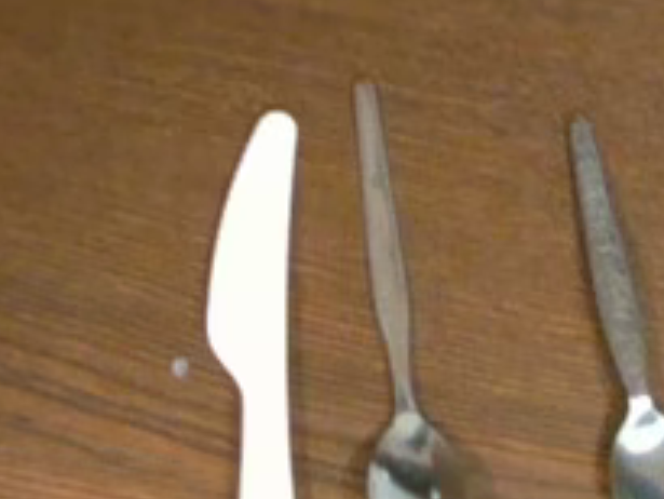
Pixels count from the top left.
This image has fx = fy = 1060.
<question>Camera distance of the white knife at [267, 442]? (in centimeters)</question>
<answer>30.0 centimeters.</answer>
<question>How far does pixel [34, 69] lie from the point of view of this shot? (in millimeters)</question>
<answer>320 millimeters.</answer>
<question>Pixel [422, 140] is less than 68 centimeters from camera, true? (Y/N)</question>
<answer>Y.</answer>
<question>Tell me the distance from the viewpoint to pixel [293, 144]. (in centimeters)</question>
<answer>31.4 centimeters.</answer>
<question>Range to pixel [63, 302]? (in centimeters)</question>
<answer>30.9 centimeters.</answer>
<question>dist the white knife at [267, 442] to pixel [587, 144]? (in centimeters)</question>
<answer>12.8 centimeters.</answer>
